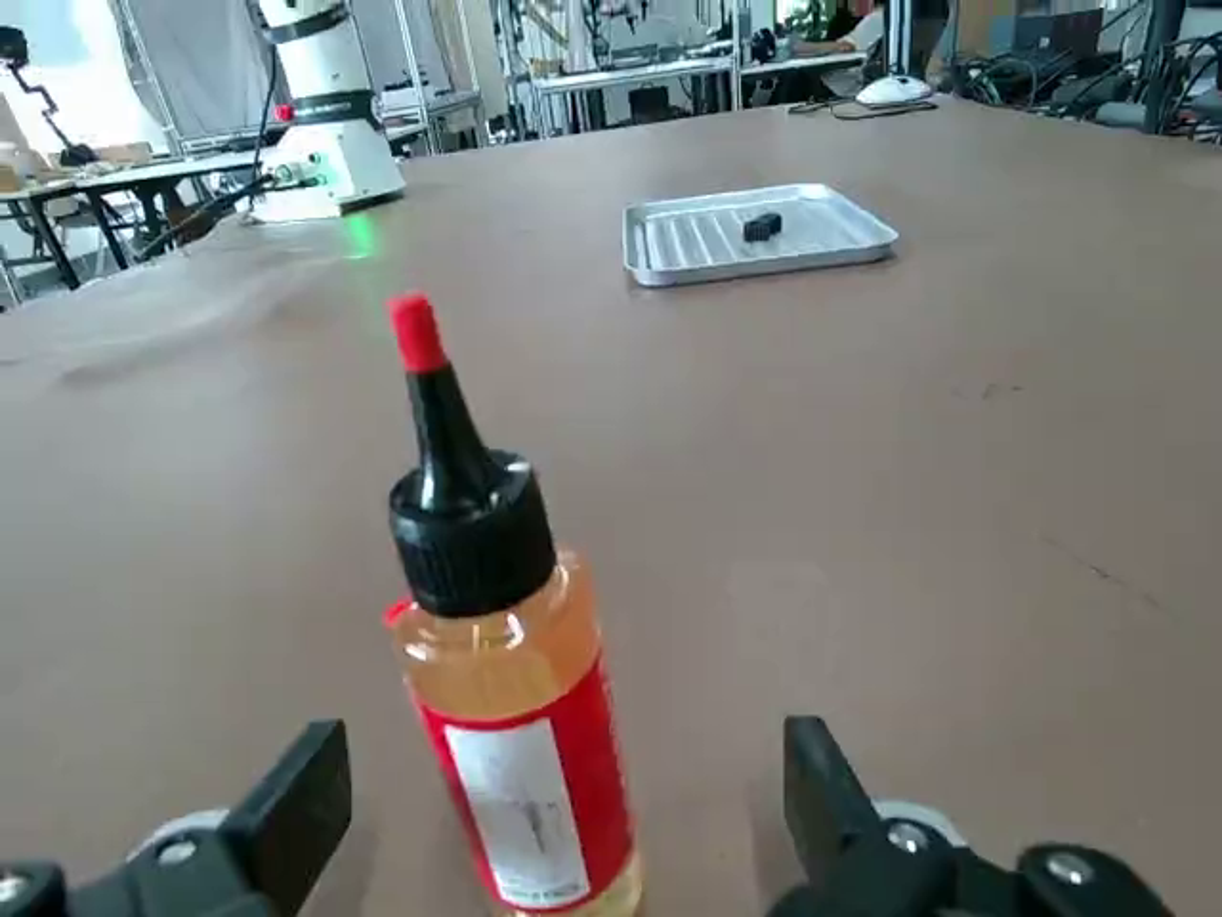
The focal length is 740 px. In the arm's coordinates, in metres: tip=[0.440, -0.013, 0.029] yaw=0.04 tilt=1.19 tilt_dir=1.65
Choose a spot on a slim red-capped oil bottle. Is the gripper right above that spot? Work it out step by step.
Slim red-capped oil bottle: pixel (499, 644)
Going straight down, the gripper lands at: (594, 820)
Error right in the picture ≈ -0.002 m
Error up in the picture ≈ -0.029 m (as if seen from straight overhead; perspective puts the point's pixel above the landing spot)
Picture right, in the arm's axes = (cos(yaw), sin(yaw)) = (cos(0.04), sin(0.04)) = (0.999, 0.040)
Picture up, in the arm's axes = (-sin(yaw), cos(yaw)) = (-0.040, 0.999)
Move = error right × picture right + error up × picture up = -0.002 × (0.999, 0.040) + (-0.029) × (-0.040, 0.999) = (-0.001, -0.029) m
New position = tip + move = (0.440, -0.013) + (-0.001, -0.029) = (0.439, -0.042) m
Length of the move = √((-0.001)² + (-0.029)²) = 0.029 m
Lined up (within 0.02 m)? 0.029 ≥ 0.02, so no
